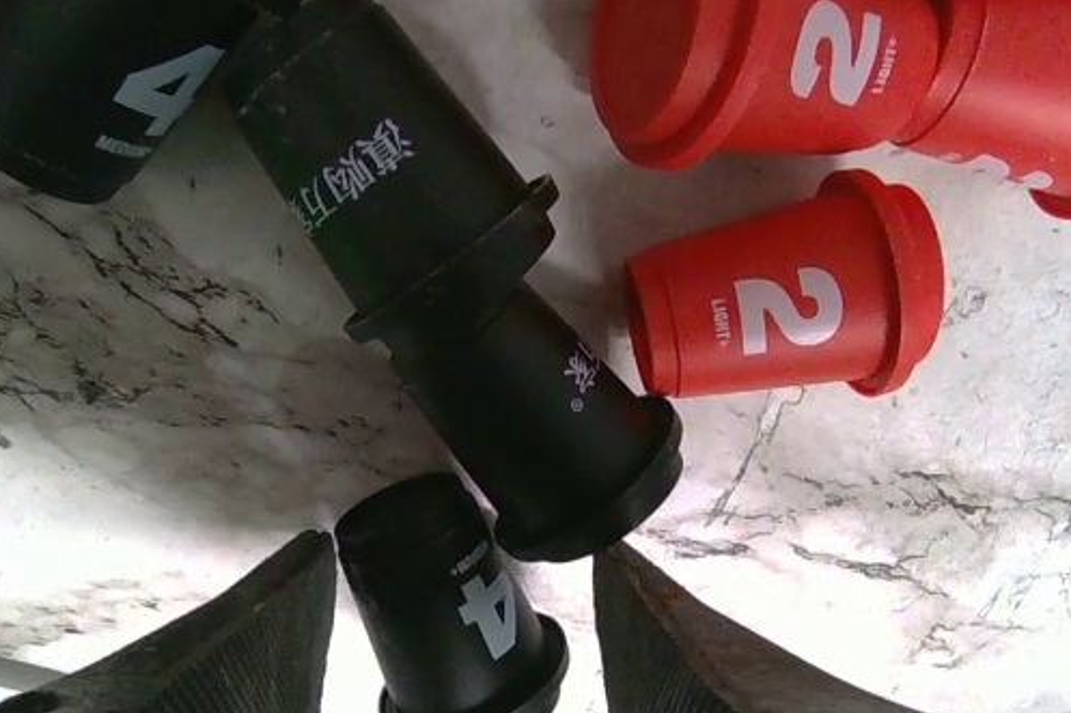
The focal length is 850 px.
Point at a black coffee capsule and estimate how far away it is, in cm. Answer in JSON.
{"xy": [475, 666], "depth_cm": 13.9}
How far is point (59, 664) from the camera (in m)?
0.16
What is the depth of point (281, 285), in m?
0.14
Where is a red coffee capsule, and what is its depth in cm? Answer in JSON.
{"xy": [824, 289], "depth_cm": 12.5}
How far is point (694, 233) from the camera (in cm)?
13.3
